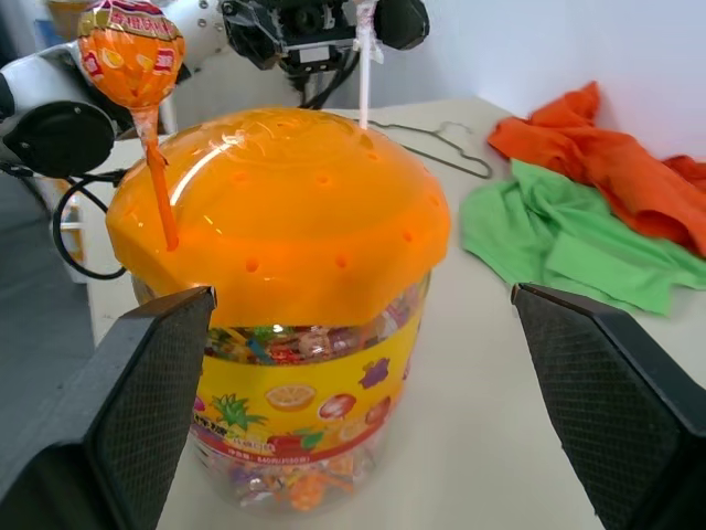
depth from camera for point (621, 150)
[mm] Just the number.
582
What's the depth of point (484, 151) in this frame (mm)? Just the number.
719
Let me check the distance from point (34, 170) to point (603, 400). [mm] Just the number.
367
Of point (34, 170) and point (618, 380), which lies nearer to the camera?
point (618, 380)
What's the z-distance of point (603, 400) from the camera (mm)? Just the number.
69
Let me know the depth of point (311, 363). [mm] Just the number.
175
